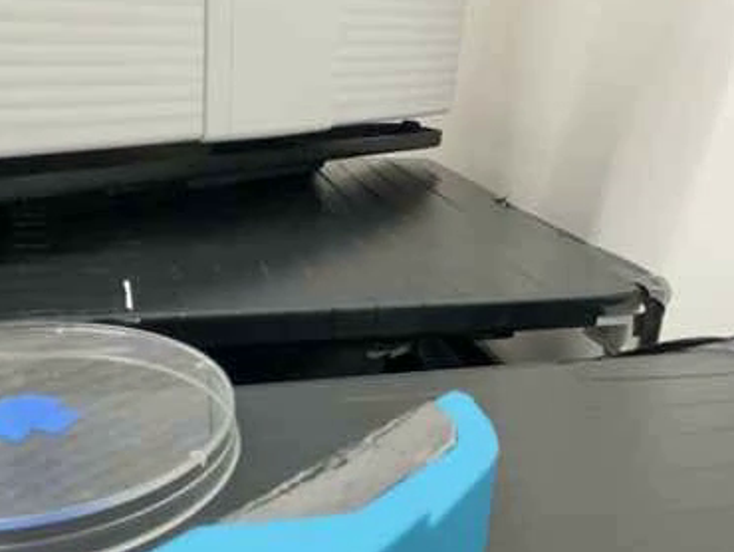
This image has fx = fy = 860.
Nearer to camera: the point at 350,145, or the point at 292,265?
the point at 292,265
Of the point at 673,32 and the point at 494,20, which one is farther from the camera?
the point at 494,20
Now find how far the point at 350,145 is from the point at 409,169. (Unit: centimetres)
7.1 centimetres
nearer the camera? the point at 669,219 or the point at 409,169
the point at 669,219
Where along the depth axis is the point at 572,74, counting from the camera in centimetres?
45.6 centimetres
